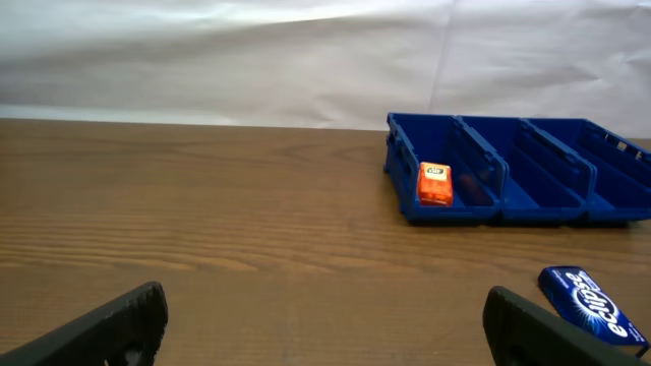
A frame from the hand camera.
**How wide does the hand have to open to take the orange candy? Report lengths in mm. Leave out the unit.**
41

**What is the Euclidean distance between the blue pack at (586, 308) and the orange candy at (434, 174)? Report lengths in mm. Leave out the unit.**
189

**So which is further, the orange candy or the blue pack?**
orange candy

